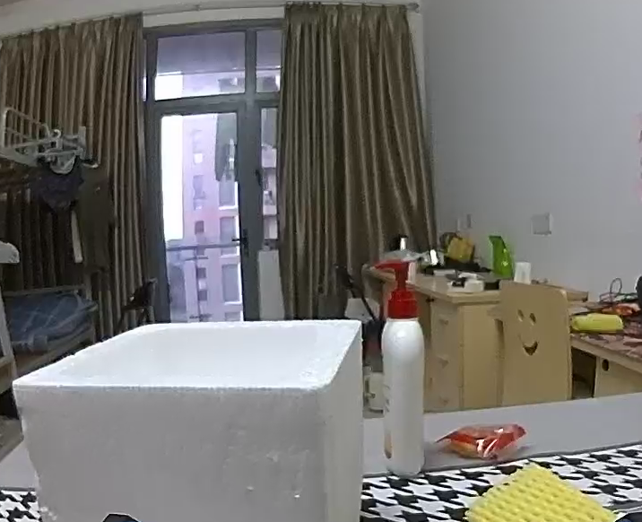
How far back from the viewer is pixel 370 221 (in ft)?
13.134

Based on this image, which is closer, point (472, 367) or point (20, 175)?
point (472, 367)

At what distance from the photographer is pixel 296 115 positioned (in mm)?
3940

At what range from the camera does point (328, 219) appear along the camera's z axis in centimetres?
397.0

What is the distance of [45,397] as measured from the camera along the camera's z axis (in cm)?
25.0

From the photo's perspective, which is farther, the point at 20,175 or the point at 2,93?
the point at 2,93

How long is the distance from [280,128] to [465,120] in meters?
1.343

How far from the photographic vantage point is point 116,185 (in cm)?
379.4

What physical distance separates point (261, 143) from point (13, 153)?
202.0 centimetres

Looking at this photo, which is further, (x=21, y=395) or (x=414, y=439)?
(x=414, y=439)

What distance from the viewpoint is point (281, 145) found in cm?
394.0

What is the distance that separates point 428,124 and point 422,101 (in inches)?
8.34

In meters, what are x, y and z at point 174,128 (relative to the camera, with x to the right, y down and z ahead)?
(-1.121, -1.032, 4.059)

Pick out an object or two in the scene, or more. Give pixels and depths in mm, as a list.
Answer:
- foam box (203, 477): 238 mm

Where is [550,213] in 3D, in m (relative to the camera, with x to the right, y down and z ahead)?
(1.014, -0.236, 2.329)

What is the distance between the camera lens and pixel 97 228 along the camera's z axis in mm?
3565

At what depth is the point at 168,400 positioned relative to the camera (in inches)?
9.39

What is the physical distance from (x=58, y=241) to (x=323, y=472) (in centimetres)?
400.5
